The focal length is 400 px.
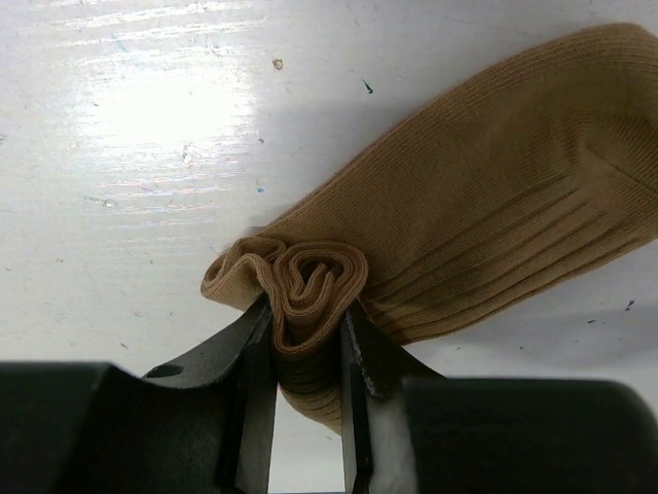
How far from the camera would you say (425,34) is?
105 mm

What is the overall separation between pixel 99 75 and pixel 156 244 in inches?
2.32

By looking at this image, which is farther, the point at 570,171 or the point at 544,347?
the point at 544,347

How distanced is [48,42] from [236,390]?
104 mm

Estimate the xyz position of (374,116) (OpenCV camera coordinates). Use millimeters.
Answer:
(14, -39, 118)

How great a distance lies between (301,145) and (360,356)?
0.069 m

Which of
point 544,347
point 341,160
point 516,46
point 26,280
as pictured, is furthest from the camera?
point 544,347

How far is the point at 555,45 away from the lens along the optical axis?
0.333ft

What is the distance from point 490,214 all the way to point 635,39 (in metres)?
0.057

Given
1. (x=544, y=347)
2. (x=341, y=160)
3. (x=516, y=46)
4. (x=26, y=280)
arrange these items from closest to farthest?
(x=516, y=46) → (x=341, y=160) → (x=26, y=280) → (x=544, y=347)

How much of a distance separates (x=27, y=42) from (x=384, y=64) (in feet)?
0.312

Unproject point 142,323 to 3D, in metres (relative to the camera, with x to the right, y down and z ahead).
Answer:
(-0.080, 0.032, 0.173)

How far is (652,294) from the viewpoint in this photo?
0.163 meters

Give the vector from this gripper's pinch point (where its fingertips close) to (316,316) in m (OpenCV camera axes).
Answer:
(0.002, 0.003, -0.023)

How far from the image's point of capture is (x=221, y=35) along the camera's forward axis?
10.5 cm

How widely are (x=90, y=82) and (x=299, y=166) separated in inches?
2.49

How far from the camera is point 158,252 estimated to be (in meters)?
0.149

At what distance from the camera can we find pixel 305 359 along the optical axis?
0.126 meters

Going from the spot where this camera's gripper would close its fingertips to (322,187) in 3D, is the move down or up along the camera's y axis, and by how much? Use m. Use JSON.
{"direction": "up", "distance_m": 0.038}

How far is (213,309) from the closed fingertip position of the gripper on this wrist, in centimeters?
4.6

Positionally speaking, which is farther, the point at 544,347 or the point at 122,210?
the point at 544,347

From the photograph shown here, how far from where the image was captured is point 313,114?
0.118 metres

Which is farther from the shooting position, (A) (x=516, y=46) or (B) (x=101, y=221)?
(B) (x=101, y=221)

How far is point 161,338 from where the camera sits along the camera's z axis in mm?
179

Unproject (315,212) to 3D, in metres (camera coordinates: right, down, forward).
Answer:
(-0.004, -0.012, 0.133)

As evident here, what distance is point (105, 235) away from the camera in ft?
0.473

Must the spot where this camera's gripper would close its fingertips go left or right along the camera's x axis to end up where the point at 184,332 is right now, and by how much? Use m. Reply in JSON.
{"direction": "left", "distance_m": 0.057}
